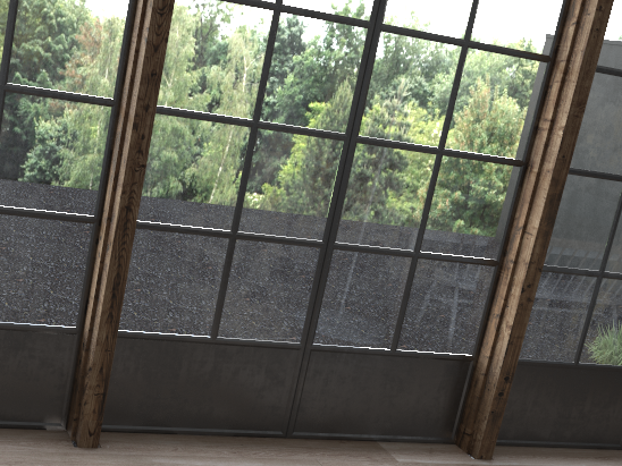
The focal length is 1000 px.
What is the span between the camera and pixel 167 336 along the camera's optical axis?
12.6 feet

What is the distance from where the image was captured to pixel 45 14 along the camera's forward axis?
3.36 m

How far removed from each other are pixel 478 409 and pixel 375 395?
1.58ft

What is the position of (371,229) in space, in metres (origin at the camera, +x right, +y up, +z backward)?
(0.24, 0.01, -4.11)

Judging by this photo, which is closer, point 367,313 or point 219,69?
point 219,69

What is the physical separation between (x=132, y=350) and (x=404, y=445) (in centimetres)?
133

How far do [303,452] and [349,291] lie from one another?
68cm

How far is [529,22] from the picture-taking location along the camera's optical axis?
417 cm

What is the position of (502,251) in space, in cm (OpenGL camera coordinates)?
(80, -8, -440)

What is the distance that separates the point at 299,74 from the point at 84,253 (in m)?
1.05

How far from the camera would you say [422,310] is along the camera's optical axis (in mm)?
4311

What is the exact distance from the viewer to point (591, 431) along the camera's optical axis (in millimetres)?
4878

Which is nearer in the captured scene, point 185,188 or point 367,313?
point 185,188

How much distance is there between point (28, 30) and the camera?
335cm

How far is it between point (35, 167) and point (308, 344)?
1.35 meters

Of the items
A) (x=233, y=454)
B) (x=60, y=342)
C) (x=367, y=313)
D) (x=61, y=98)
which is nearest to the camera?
(x=61, y=98)

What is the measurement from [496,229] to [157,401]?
1.60 m

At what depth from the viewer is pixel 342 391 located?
4.25 metres

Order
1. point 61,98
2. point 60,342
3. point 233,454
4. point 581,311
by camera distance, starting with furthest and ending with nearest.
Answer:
1. point 581,311
2. point 233,454
3. point 60,342
4. point 61,98

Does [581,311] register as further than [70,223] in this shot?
Yes

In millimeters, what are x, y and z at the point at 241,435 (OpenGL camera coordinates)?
(-284, -833, -4095)

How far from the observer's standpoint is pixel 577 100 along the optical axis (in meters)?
4.18

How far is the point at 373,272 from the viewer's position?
417cm
